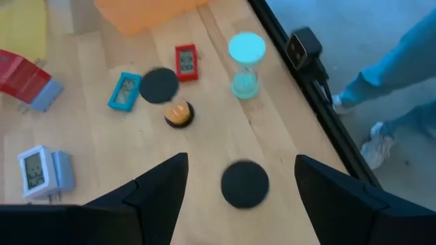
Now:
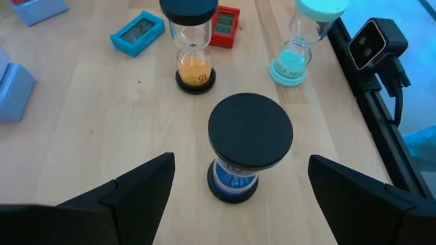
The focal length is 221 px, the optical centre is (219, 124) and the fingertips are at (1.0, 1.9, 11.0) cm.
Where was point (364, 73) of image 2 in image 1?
[300, 71]
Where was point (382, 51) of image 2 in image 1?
[306, 57]
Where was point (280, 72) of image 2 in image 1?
[239, 91]
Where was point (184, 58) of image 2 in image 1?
[169, 111]
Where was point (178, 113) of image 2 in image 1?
[177, 146]
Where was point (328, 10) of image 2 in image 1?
[250, 59]
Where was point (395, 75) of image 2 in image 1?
[319, 72]
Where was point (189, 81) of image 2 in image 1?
[177, 122]
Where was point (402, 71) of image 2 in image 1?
[323, 70]
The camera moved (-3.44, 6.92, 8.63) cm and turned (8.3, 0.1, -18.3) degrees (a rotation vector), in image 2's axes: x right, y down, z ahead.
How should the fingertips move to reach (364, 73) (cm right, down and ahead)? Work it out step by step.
Match in image 1: (300, 71)
Lens distortion: small
Without the rotation = (300, 71) rotated by (-8.3, -0.1, 18.3) degrees = (306, 131)
Parallax in x = 306 − 364 = -58 px
Pixels from centre = 306 − 219 = 87 px
Depth = (focal length × move right − pixels from centre × move ahead) / parallax = (221 × (-3.44) − 87 × 8.63) / (-58) = (-760.24 − 750.81) / (-58) = -1511.05 / (-58) = 26.1 cm
Right of the camera ≈ 17.3 cm
Down from the camera ≈ -6.1 cm
Offset = (right, down, depth) − fingertips = (17.3, -6.1, 26.1) − (1.0, 1.9, 11.0) = (16.3, -8.0, 15.1) cm
Would closing now pinch that exact spot? no
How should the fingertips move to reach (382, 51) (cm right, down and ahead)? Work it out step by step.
Match in image 1: (306, 57)
Lens distortion: small
Without the rotation = (306, 57) rotated by (-8.3, -0.1, 18.3) degrees = (315, 120)
Parallax in y = 120 − 51 = 69 px
Pixels from centre = 120 − 124 = -4 px
Depth = (focal length × move down − pixels from centre × move ahead) / parallax = (221 × 6.92 − (-4) × 8.63) / 69 = (1529.32 − (-34.52)) / 69 = 1563.84 / 69 = 22.7 cm
Right of the camera ≈ 17.0 cm
Down from the camera ≈ -7.6 cm
Offset = (right, down, depth) − fingertips = (17.0, -7.6, 22.7) − (1.0, 1.9, 11.0) = (16.0, -9.5, 11.7) cm
Would closing now pinch that exact spot? no
